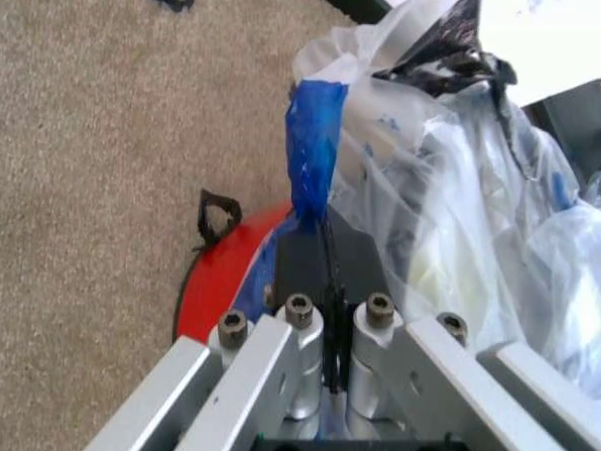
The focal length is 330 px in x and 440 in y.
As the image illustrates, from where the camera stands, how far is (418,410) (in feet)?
0.26

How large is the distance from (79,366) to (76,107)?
0.543 ft

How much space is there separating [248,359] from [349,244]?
5.6 cm

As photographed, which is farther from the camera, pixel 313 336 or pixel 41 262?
pixel 41 262

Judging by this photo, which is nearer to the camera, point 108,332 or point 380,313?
point 380,313

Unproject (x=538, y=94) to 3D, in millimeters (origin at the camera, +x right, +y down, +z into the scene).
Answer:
(482, -199, 672)

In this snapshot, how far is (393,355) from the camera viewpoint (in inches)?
3.36

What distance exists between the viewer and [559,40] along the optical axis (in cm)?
53.7

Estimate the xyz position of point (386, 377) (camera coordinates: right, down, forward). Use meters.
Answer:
(0.023, 0.031, 0.090)

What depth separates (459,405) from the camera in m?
0.07

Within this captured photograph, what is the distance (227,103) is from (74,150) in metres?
0.16

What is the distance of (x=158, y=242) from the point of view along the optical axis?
312 millimetres

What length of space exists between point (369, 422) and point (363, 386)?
1.1 centimetres

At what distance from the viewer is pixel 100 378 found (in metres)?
0.27

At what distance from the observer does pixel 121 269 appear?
0.29 m

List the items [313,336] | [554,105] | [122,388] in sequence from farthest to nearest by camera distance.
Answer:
[554,105]
[122,388]
[313,336]

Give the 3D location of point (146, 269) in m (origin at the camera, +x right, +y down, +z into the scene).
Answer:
(-0.145, 0.031, 0.303)

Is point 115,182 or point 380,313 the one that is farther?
point 115,182

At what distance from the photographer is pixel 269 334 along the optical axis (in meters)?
0.08

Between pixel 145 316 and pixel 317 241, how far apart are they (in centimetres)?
24.2

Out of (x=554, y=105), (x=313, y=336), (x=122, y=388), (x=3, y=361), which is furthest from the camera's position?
(x=554, y=105)

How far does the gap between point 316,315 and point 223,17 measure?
1.163ft

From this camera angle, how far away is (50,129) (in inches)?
10.37
